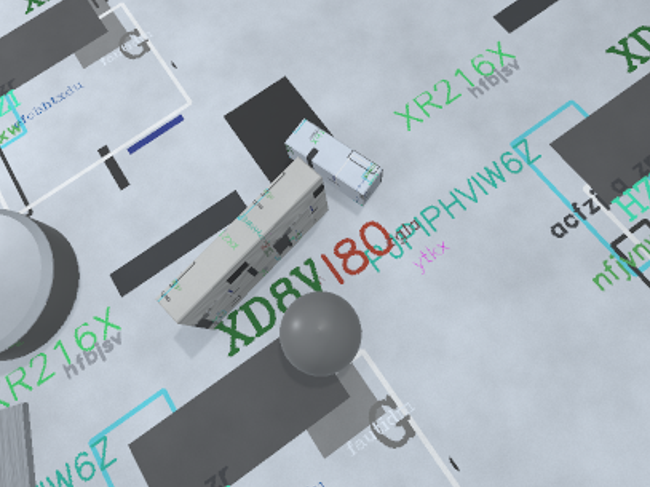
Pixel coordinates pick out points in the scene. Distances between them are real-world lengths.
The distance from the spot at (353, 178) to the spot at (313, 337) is 92 mm.
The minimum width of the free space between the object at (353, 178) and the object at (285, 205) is 12 mm.
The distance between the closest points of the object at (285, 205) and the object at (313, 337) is 27 mm.
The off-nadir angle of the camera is 13°.
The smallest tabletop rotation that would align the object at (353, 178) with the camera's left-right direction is 37°.
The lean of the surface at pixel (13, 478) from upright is 90°.
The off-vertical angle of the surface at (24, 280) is 90°.
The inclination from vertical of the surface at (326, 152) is 90°.
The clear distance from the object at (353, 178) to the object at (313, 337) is 57 mm.
